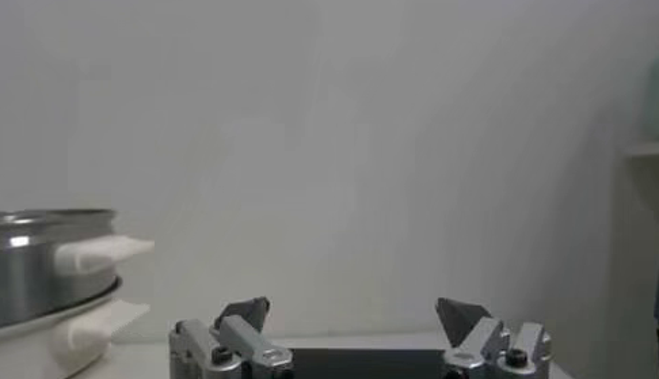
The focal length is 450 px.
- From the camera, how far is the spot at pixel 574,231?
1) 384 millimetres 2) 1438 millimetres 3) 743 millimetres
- 3
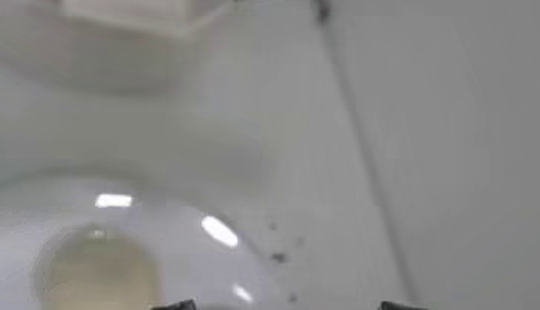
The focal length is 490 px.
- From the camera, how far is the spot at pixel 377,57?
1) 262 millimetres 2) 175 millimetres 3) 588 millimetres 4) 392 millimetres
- 3
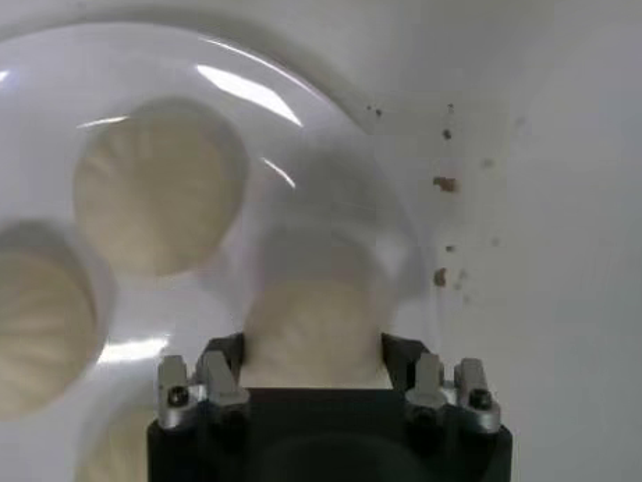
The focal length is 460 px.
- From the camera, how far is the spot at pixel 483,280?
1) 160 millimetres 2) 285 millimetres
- 2
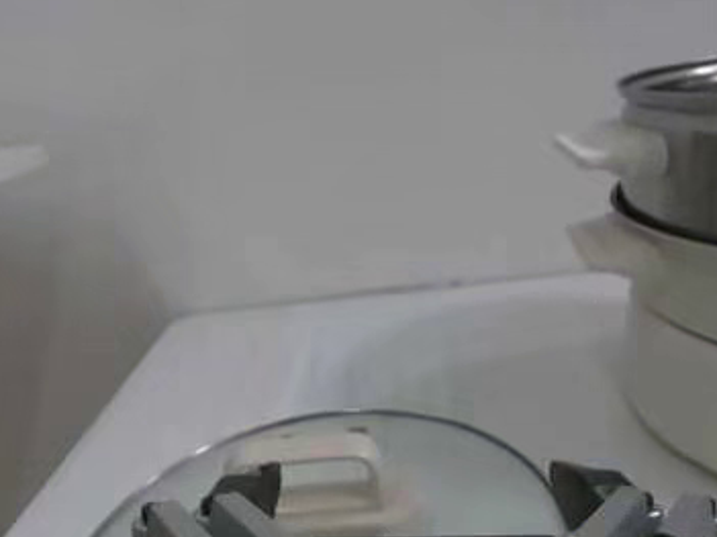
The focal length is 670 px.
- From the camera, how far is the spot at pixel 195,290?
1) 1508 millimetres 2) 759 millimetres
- 2
